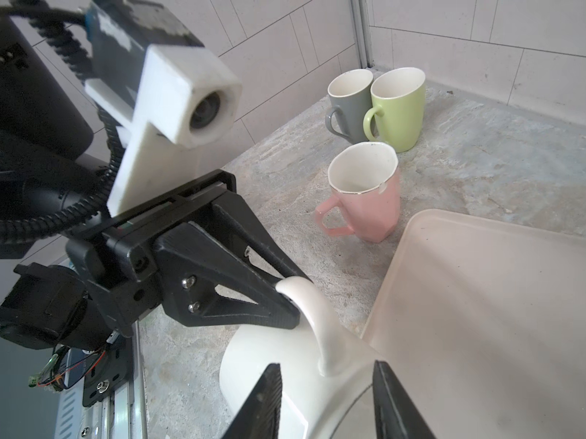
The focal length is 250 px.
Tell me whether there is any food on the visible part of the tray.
No, there isn't any.
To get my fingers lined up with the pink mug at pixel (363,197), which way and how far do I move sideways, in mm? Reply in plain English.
In the left-right direction, the pink mug at pixel (363,197) is displaced from the claw by 39 mm right.
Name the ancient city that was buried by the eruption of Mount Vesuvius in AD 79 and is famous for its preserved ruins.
Pompeii
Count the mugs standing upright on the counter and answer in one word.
Three
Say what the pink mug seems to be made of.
The pink mug seems to be made of glazed ceramic.
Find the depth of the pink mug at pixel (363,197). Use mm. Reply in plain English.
In this image, the depth of the pink mug at pixel (363,197) is roughly 286 mm.
